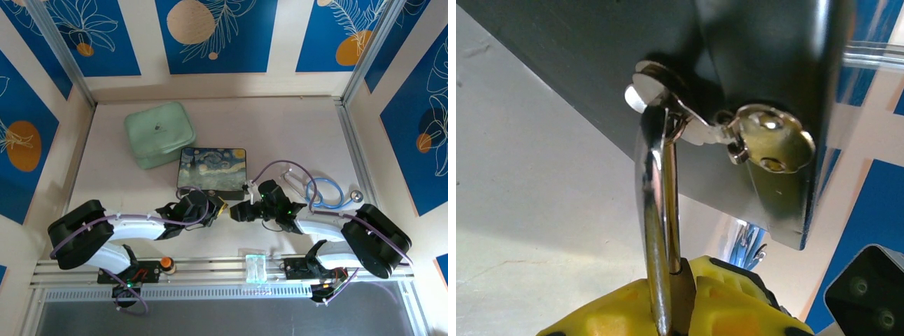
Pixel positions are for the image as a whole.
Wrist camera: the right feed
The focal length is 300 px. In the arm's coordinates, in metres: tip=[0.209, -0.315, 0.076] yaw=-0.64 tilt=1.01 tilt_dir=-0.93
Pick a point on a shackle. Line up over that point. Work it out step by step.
Shackle: at (657, 223)
Where the gripper would land: (547, 220)
Error right in the picture ≈ -0.009 m, ignoring height (the point only appears right of the landing spot because of the viewpoint)
Error up in the picture ≈ 0.042 m
Picture right, in the arm's axes = (cos(yaw), sin(yaw)) = (cos(-0.64), sin(-0.64)) = (0.802, -0.597)
Picture up, in the arm's axes = (-sin(yaw), cos(yaw)) = (0.597, 0.802)
Move = error right * picture right + error up * picture up = -0.009 * (0.802, -0.597) + 0.042 * (0.597, 0.802) = (0.018, 0.039) m
New position = tip + move = (0.209, -0.315) + (0.018, 0.039) = (0.227, -0.276) m
Distance to move = sqrt(0.018^2 + 0.039^2) = 0.043 m
Lined up already (within 0.02 m)? 0.043 >= 0.02, so no
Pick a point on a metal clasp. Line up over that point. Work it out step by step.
Metal clasp: at (772, 142)
Where the gripper would land: (547, 220)
Error right in the picture ≈ 0.010 m
Error up in the picture ≈ 0.055 m
Picture right, in the arm's axes = (cos(yaw), sin(yaw)) = (cos(-0.64), sin(-0.64)) = (0.802, -0.597)
Picture up, in the arm's axes = (-sin(yaw), cos(yaw)) = (0.597, 0.802)
Move = error right * picture right + error up * picture up = 0.010 * (0.802, -0.597) + 0.055 * (0.597, 0.802) = (0.041, 0.038) m
New position = tip + move = (0.209, -0.315) + (0.041, 0.038) = (0.250, -0.277) m
Distance to move = sqrt(0.041^2 + 0.038^2) = 0.056 m
Lined up already (within 0.02 m)? 0.056 >= 0.02, so no
